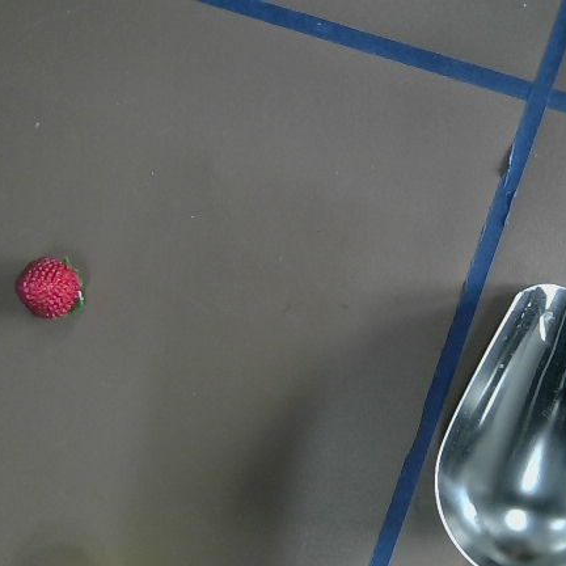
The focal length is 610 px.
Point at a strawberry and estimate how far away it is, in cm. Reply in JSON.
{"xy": [49, 287], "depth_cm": 31.5}
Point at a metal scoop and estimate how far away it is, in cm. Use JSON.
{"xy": [541, 464], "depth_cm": 30.0}
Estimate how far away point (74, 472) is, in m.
0.342
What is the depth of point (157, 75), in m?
0.328
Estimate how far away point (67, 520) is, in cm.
34.3
